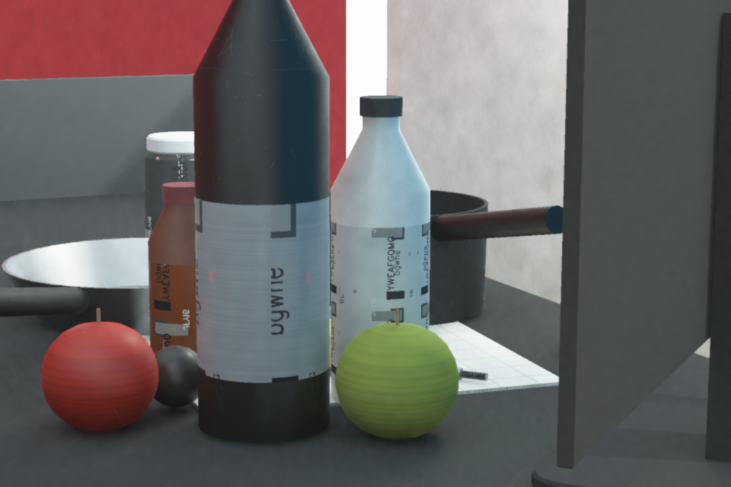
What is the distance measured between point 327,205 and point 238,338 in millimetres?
104

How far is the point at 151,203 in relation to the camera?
60.95 inches

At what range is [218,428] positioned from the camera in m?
1.036

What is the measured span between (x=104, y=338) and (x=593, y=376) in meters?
0.408

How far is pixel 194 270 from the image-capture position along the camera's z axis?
1.185m

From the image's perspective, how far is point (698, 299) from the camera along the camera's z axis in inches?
36.57

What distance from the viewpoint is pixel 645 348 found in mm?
822

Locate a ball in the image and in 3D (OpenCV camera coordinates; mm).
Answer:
[177,376], at (-128, 91, 1086)

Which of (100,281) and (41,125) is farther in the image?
(41,125)

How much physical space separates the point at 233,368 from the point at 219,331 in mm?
25

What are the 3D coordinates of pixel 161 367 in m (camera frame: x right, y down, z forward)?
(-0.140, 0.085, 1.089)

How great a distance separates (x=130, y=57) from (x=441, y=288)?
386.0 centimetres

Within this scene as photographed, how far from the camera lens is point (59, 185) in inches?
82.40

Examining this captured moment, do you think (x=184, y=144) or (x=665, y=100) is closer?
(x=665, y=100)

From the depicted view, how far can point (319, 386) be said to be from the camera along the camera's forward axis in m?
1.044

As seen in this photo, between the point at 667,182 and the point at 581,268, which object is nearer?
the point at 581,268

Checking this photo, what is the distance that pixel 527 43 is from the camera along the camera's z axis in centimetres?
193.2

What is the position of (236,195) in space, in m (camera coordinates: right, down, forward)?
(-0.081, -0.030, 1.002)
